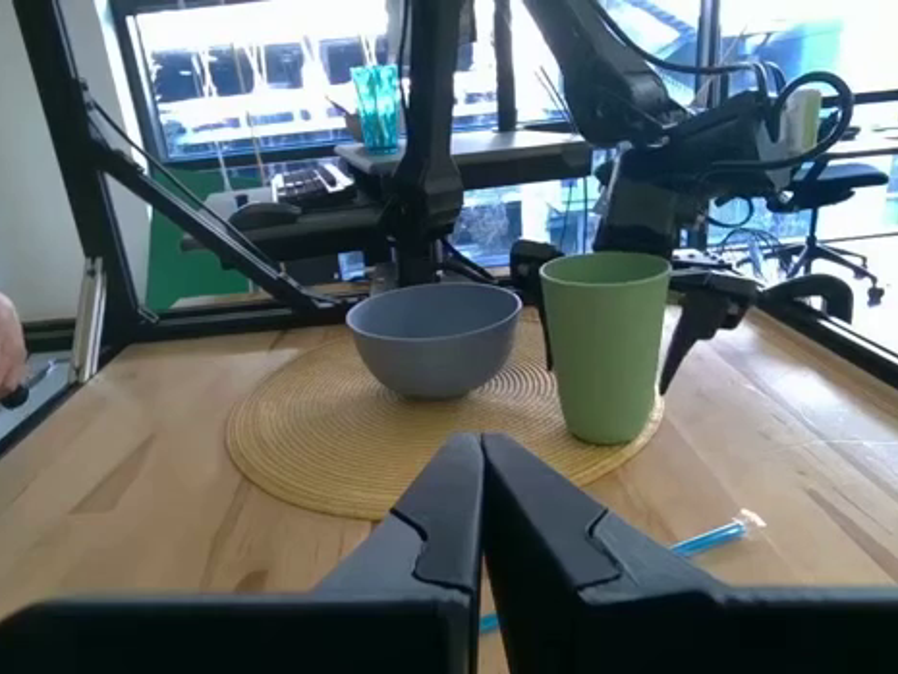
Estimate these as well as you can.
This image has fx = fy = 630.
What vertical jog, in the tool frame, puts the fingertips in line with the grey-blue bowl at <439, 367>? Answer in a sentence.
The gripper should go 123 millimeters down.
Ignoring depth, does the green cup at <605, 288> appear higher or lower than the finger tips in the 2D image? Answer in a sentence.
In the 2D image, the green cup at <605, 288> appears higher than the finger tips.
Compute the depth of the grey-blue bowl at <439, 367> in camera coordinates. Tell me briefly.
Roughly 473 millimeters.
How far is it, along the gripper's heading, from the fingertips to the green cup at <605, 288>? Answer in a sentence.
That'd be 275 millimeters.
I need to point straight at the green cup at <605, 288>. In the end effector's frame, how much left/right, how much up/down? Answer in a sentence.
Shift 97 millimeters to the right and 43 millimeters down.
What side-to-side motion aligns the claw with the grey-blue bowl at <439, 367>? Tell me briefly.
Approximately 2 millimeters to the left.
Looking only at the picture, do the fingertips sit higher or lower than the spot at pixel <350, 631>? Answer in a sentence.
The fingertips are higher in the picture.
